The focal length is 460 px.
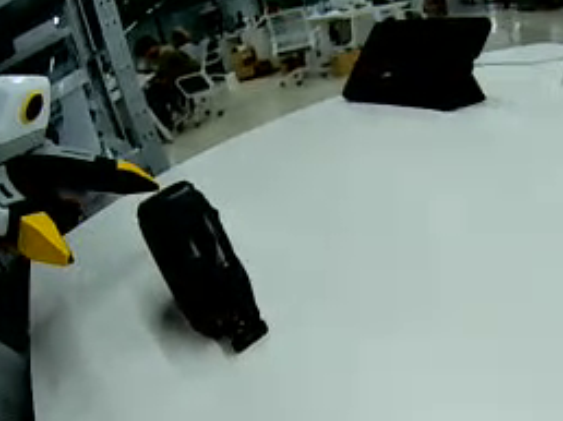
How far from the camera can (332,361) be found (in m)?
0.234

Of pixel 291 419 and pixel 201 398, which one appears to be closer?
pixel 291 419

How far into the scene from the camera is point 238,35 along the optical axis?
15.218 ft

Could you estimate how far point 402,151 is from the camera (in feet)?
1.549

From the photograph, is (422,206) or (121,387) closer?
(121,387)

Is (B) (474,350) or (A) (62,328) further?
(A) (62,328)

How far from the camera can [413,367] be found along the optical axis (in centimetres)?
21.2

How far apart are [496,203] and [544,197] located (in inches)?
1.64

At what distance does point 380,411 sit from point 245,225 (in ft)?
0.804

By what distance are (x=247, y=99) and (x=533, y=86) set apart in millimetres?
3615

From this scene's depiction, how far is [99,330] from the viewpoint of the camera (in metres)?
0.343

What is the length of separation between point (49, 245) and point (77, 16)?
4.805 ft

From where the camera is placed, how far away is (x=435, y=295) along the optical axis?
0.256 metres

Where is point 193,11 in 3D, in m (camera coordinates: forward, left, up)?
(5.420, 1.215, 2.525)

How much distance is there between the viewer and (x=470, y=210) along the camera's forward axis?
13.05 inches

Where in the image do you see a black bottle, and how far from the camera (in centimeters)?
(199, 265), 28.0 centimeters

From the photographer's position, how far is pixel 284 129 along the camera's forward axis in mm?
665

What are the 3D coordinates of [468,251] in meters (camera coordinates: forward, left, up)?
(0.285, -0.121, -0.025)
